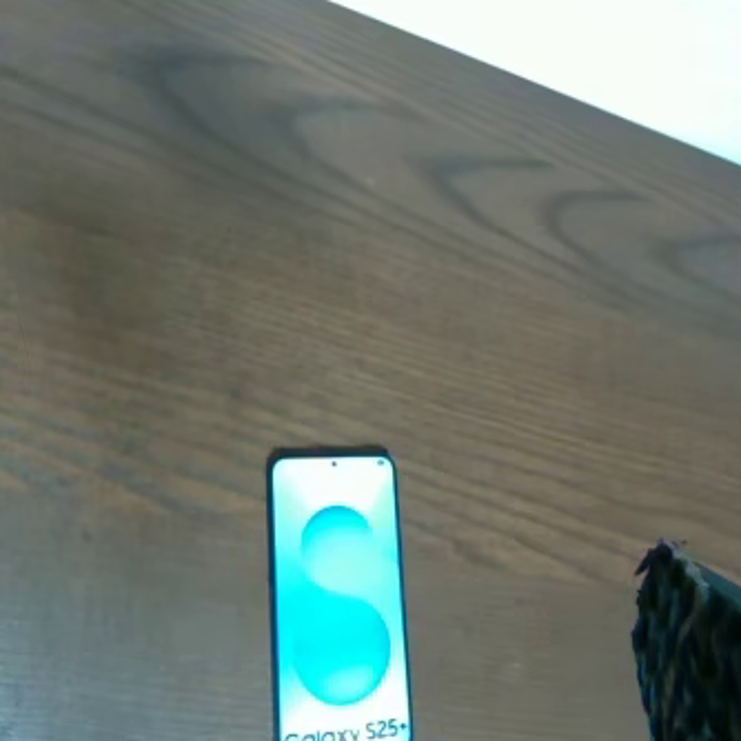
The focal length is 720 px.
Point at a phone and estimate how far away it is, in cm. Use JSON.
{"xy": [333, 486], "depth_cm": 39.8}
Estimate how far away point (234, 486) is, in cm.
38.8
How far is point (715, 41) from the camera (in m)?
0.47
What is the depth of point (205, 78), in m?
0.44
